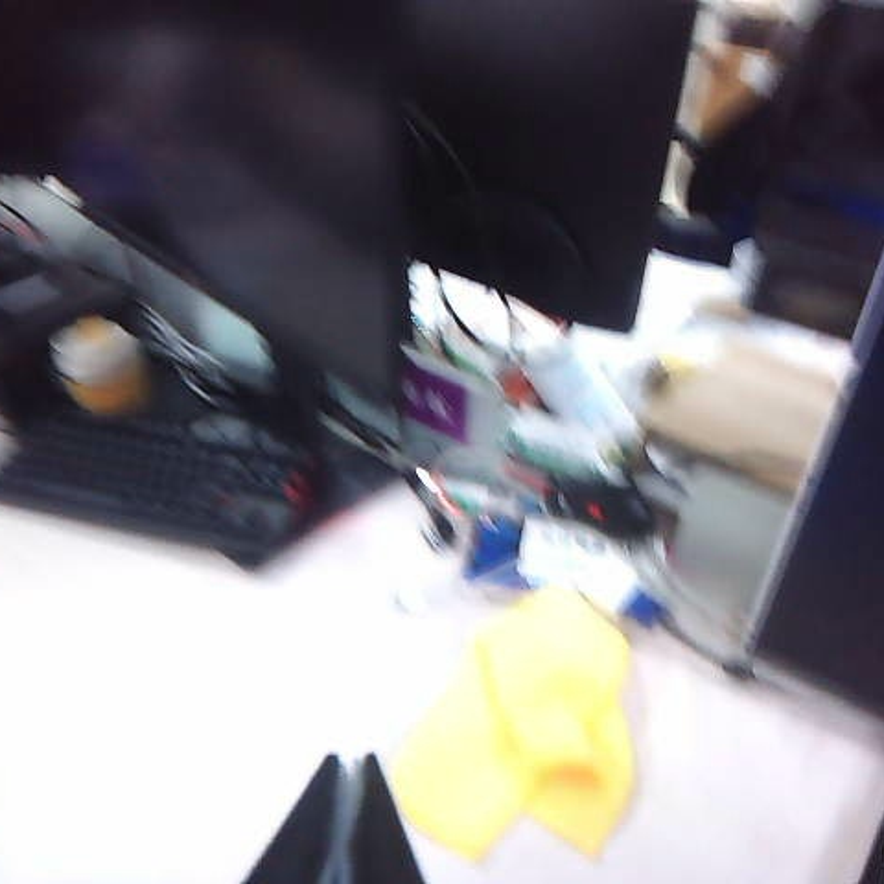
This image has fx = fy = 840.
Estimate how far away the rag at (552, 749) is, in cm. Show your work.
Real span ≈ 16.9 cm
Endpoints: (452, 682), (628, 800)
Span in pixels = sqrt((628 - 452)^2 + (800 - 682)^2) = 212 px
Depth = focal length * real span / span in pixels = 840 * 16.9 / 212 = 67.0 cm
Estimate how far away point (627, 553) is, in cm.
80.0
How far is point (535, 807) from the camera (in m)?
0.637
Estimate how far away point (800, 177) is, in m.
0.703
